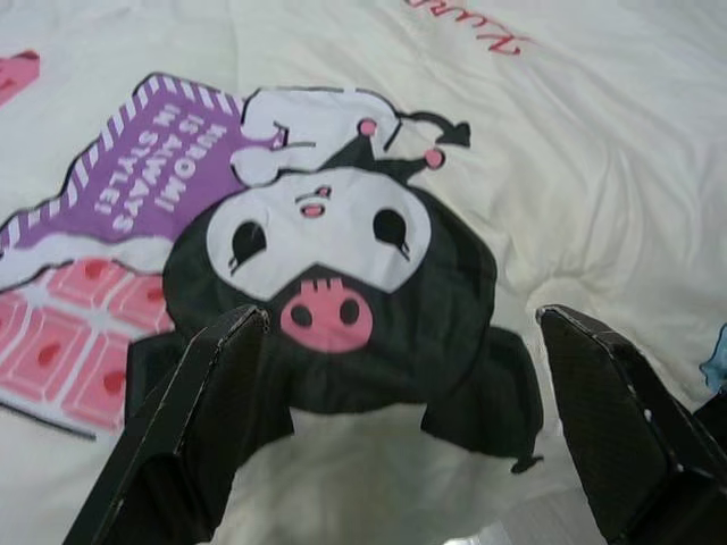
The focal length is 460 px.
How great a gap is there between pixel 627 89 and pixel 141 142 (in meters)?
0.280

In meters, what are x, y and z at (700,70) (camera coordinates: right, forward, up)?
(0.204, 0.283, 0.124)

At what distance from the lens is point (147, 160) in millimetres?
230

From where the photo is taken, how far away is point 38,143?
0.773ft

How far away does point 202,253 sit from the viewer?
8.01 inches

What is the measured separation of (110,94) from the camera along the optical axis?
25.9 cm

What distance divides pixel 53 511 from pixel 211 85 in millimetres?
218

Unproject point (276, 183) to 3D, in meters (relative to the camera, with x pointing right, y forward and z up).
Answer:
(-0.044, 0.225, 0.043)

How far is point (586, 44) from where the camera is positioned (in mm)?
297

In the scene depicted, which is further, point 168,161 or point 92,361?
point 168,161

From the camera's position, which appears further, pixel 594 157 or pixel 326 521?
pixel 594 157

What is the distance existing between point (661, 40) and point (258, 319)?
32.9cm

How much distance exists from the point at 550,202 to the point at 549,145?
0.037 m

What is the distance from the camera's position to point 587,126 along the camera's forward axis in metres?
0.263

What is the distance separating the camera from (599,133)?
261 millimetres

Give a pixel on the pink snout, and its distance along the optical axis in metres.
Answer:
(324, 284), 0.202 metres

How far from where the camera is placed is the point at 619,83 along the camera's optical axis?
0.919ft

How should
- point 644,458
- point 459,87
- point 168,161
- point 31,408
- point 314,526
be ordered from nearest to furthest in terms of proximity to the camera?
point 644,458, point 31,408, point 314,526, point 168,161, point 459,87
